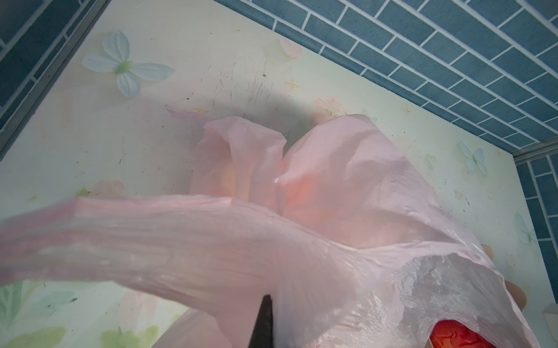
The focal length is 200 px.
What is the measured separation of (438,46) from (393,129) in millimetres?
181

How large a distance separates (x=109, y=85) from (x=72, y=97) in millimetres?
47

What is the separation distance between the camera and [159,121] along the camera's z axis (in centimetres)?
29.8

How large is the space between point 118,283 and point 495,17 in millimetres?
756

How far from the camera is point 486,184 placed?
0.556 metres

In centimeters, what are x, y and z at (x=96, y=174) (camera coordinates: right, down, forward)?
(-22.8, -2.0, 25.4)

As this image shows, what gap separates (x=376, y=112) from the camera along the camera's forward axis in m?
0.478

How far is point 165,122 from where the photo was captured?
11.84 inches

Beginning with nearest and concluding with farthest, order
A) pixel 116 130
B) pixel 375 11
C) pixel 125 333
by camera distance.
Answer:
pixel 125 333
pixel 116 130
pixel 375 11

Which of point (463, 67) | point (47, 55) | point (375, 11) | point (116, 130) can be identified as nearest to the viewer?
point (116, 130)

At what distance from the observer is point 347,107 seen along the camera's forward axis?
17.64 inches

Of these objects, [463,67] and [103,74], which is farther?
[463,67]

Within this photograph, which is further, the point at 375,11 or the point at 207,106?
the point at 375,11

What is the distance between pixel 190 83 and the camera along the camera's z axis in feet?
1.095

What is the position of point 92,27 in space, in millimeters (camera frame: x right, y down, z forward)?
(-280, -238, 307)

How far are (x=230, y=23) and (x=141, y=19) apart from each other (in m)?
0.161

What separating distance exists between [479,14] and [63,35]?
75.2 centimetres

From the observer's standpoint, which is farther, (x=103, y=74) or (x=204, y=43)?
(x=204, y=43)

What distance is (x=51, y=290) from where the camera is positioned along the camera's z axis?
8.29 inches

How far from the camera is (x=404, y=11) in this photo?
393 millimetres

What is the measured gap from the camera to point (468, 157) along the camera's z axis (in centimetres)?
56.0

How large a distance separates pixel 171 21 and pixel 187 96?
0.152m

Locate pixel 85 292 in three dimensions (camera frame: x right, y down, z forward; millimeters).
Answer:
(-209, 107, 219)
